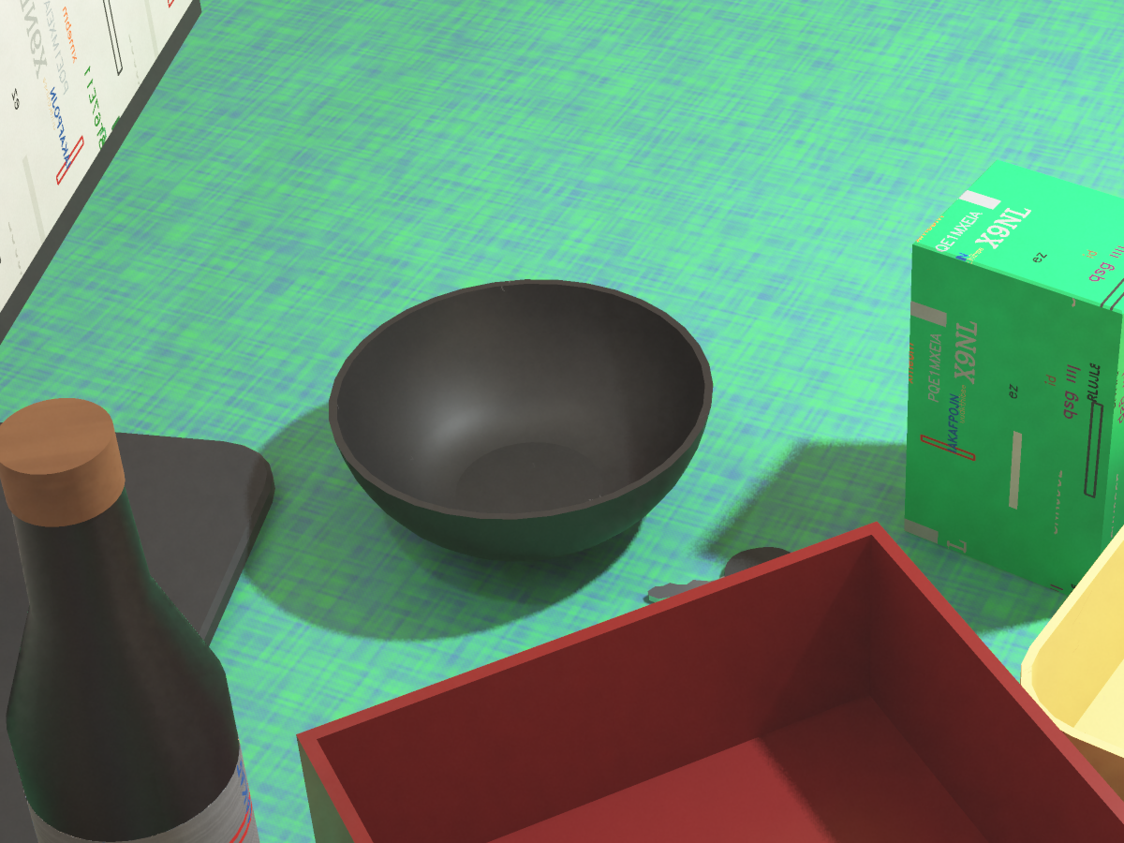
What's the z-distance of the bowl seen at x=522, y=416 from the camera? Round it.
About 39in.

Camera-to-bottle seen at x=109, y=657 range? Round it.
Somewhere near 26in.

Distance of the bottle seen at x=109, y=657 relative to the bowl seen at x=522, y=416? Round it.
Straight line: 14in.

Along the viewing direction, how far away is the spot at pixel x=437, y=741? Round it.
Estimated at 31in.

Taking 14in as the threshold, is the box seen at x=1019, y=377 beyond it from the camera?
yes

depth from camera for the spot at pixel x=565, y=243
Round it.
Looks like 43in.

Is the spot at pixel x=125, y=759 more remote from the camera than the spot at pixel x=508, y=538?
no

